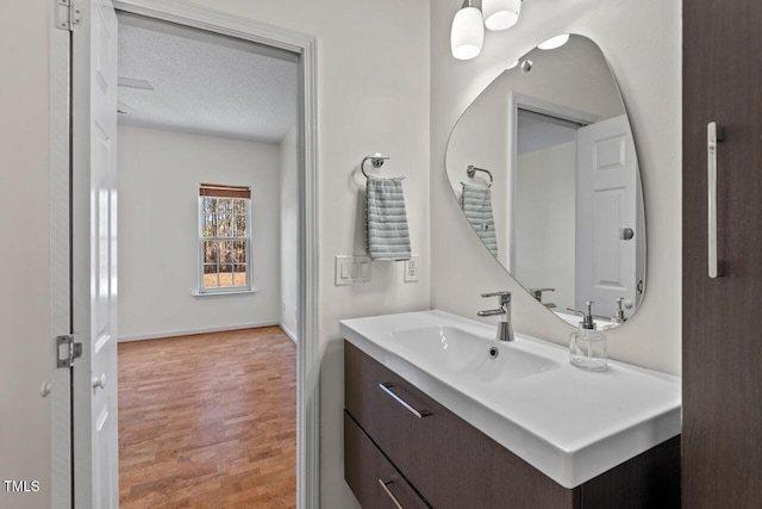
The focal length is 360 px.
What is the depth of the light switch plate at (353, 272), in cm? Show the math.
Opposite edges: (334, 270), (371, 270)
True size ≈ 16.0 cm
Apparent size = 371 - 334 = 37 px
Depth = focal length × true size / apparent size = 360 × 16.0 / 37 = 155.7 cm
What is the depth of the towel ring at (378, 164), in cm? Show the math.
Opposite edges: (362, 175), (404, 175)
True size ≈ 18.3 cm
Apparent size = 404 - 362 = 42 px
Depth = focal length × true size / apparent size = 360 × 18.3 / 42 = 156.9 cm
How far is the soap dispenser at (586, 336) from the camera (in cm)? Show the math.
Opposite edges: (588, 301), (588, 370)
True size ≈ 18.7 cm
Apparent size = 370 - 301 = 69 px
Depth = focal length × true size / apparent size = 360 × 18.7 / 69 = 97.6 cm
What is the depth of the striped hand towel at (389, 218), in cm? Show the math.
Opposite edges: (389, 177), (389, 260)
True size ≈ 36.3 cm
Apparent size = 260 - 177 = 83 px
Depth = focal length × true size / apparent size = 360 × 36.3 / 83 = 157.4 cm
